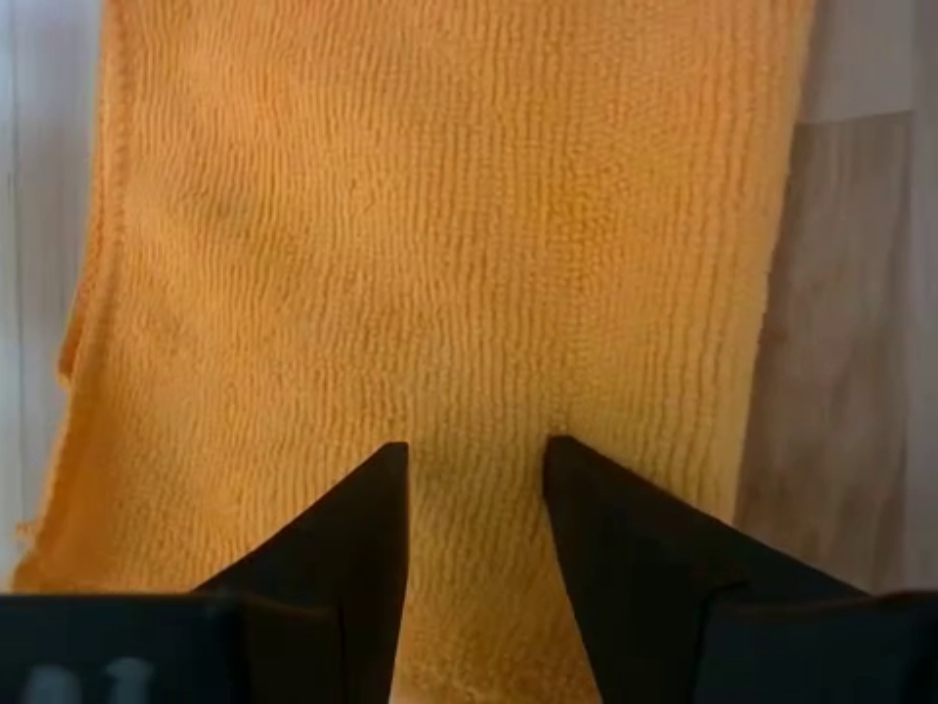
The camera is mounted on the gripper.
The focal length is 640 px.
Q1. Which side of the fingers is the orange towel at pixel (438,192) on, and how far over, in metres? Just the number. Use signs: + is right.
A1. -0.006

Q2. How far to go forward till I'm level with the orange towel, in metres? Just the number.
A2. 0.024

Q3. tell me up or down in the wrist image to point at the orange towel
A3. up

